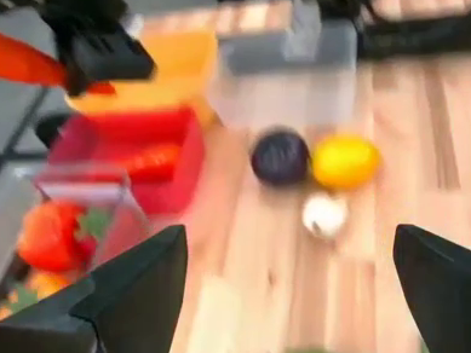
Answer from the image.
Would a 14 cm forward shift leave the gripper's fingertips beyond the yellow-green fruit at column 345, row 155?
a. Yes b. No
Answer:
b
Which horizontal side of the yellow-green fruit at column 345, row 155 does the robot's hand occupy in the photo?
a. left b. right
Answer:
a
